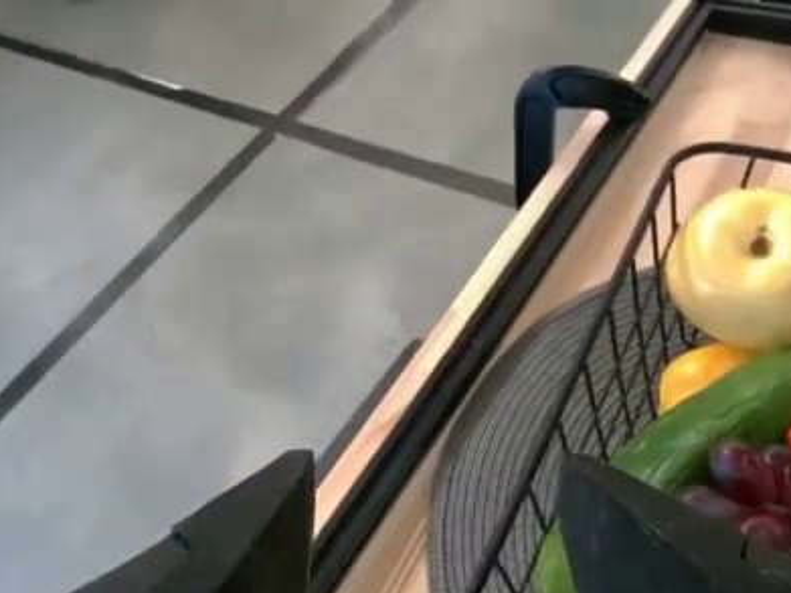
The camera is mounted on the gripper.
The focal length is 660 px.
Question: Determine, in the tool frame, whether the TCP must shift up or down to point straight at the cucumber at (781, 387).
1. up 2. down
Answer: 2.

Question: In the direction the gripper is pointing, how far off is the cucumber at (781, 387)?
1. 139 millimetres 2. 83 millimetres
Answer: 1.

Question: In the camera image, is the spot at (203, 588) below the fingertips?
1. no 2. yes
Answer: 2.

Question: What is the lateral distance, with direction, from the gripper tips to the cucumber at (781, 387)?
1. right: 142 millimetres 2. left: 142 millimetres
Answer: 1.

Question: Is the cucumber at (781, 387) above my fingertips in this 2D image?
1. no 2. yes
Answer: 2.

